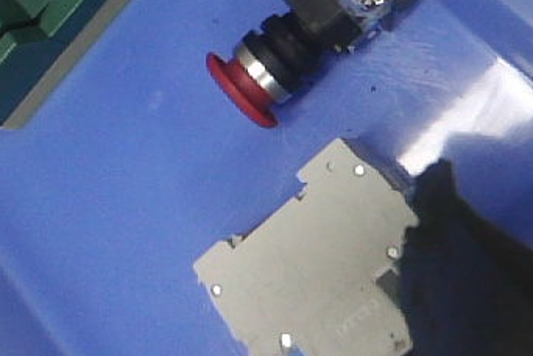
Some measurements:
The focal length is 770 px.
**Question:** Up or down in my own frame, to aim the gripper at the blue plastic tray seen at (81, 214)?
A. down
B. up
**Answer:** A. down

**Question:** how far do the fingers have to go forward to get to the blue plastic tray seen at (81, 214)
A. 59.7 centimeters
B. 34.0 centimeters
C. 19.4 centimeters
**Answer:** C. 19.4 centimeters

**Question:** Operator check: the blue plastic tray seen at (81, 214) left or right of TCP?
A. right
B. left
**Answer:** B. left

